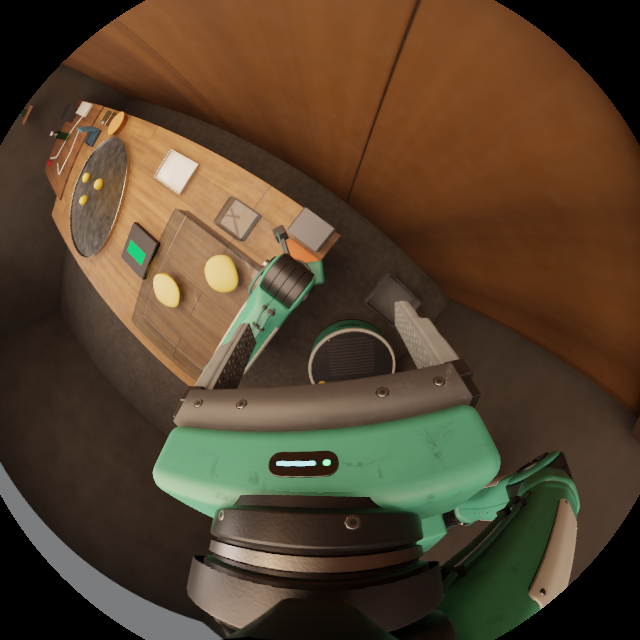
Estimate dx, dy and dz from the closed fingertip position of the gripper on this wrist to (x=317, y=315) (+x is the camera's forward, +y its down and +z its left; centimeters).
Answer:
(140.5, -3.5, 1.9)

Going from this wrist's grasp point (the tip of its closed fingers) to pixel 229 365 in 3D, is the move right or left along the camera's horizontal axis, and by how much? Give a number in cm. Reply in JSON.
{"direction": "left", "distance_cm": 5.7}

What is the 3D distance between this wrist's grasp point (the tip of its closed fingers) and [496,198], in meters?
0.482

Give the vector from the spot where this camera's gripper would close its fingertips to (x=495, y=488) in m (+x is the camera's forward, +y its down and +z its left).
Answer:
(0.046, 0.290, -0.303)

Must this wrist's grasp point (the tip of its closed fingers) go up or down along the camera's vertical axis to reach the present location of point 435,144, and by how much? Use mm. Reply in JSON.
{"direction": "up", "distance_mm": 374}

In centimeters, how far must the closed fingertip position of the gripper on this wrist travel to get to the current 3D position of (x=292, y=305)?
19.4

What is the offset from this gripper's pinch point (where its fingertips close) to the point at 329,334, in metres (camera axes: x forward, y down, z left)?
(1.171, 0.086, -0.056)

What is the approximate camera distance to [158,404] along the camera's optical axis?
6.513 ft

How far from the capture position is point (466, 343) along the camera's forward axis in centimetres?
108.6

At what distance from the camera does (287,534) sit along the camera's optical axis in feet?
0.090

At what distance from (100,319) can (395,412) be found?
314.4cm

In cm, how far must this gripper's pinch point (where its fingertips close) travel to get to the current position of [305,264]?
26.4

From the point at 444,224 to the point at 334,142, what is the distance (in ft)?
1.590

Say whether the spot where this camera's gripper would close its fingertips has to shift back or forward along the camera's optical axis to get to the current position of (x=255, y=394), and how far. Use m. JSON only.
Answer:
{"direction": "back", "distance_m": 0.088}

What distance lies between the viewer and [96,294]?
1.615 m

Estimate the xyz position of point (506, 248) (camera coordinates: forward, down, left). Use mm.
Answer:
(421, -193, -505)

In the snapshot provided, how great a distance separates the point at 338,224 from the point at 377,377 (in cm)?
146.2

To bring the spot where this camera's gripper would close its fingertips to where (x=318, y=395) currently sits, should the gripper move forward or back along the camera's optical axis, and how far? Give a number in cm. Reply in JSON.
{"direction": "back", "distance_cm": 9.2}

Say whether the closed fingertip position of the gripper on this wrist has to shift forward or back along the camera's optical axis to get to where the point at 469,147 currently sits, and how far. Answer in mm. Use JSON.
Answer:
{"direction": "forward", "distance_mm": 85}

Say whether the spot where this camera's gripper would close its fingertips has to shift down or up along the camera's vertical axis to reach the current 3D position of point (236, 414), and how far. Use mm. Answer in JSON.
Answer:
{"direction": "down", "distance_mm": 31}
